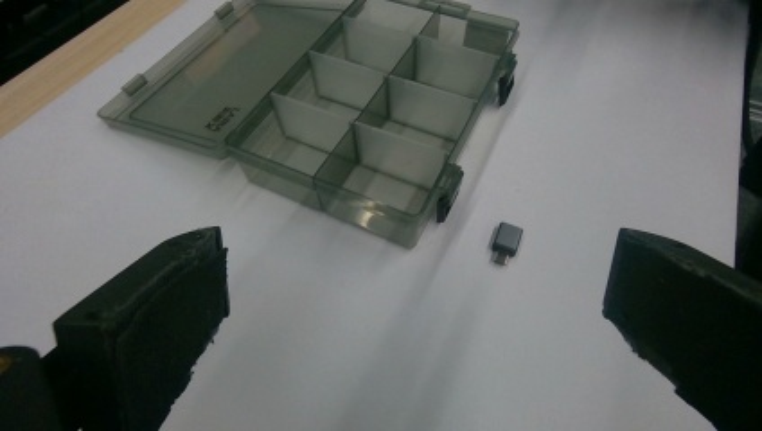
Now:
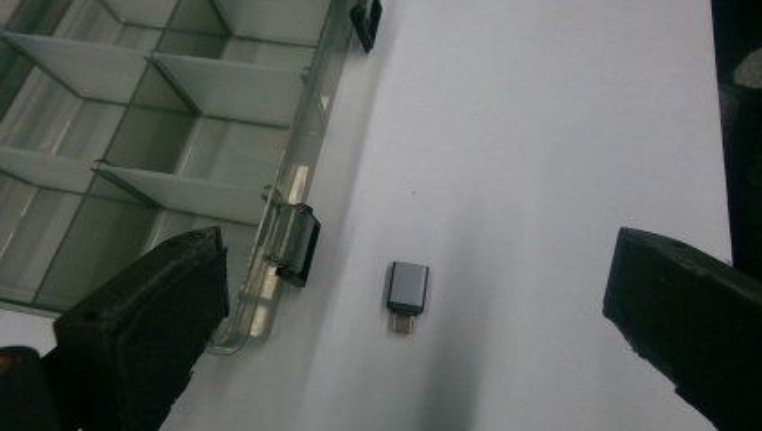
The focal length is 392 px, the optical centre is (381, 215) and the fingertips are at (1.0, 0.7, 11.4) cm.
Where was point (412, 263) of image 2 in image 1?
[513, 225]
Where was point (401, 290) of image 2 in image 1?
[504, 238]
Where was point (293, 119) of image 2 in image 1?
[464, 124]
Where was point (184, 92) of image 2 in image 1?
[390, 103]
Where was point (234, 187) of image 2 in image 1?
[425, 145]
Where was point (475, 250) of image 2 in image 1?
[553, 229]
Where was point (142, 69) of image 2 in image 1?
[381, 82]
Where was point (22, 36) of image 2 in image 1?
[317, 54]
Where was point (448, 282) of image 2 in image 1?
[531, 243]
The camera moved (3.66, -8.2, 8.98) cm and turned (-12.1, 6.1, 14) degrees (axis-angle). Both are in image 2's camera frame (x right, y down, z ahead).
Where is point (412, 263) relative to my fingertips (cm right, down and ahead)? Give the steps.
Same point in image 1: (513, 225)
Lens distortion: small
With the camera's turn undone = (513, 225) rotated by (12.1, -6.1, -14) degrees = (459, 116)
Disparity in y = 116 - 263 = -147 px
Pixels from centre = 116 - 215 = -99 px
Depth = (focal length · move down - pixels from centre · move ahead) / disparity = (392 · (-8.2) - (-99) · 8.98) / (-147) = (-3214.4 - (-889.02)) / (-147) = -2325.38 / (-147) = 15.8 cm
Right of the camera = (x - centre x) · depth / focal length = (412 - 381) · 15.8 / 392 = 1.2 cm
Down from the camera = (y - centre y) · depth / focal length = (263 - 215) · 15.8 / 392 = 1.9 cm
Offset = (right, down, depth) - fingertips = (1.2, 1.9, 15.8) - (1.0, 0.7, 11.4) = (0.2, 1.2, 4.4) cm
Would the fingertips close on that exact spot? no
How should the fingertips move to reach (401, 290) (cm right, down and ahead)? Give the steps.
Same point in image 1: (504, 238)
Lens distortion: small
With the camera's turn undone = (504, 238) rotated by (12.1, -6.1, -14) degrees = (453, 131)
Disparity in y = 131 - 290 = -159 px
Pixels from centre = 131 - 215 = -84 px
Depth = (focal length · move down - pixels from centre · move ahead) / disparity = (392 · (-8.2) - (-84) · 8.98) / (-159) = (-3214.4 - (-754.32)) / (-159) = -2460.08 / (-159) = 15.5 cm
Right of the camera = (x - centre x) · depth / focal length = (401 - 381) · 15.5 / 392 = 0.8 cm
Down from the camera = (y - centre y) · depth / focal length = (290 - 215) · 15.5 / 392 = 3.0 cm
Offset = (right, down, depth) - fingertips = (0.8, 3.0, 15.5) - (1.0, 0.7, 11.4) = (-0.2, 2.3, 4.1) cm
Would the fingertips close on that exact spot? no
